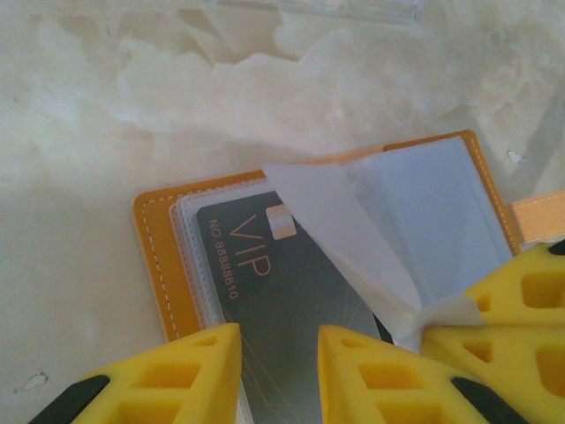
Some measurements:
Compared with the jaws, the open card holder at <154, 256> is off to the left.
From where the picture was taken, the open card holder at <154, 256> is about 106 millimeters away.
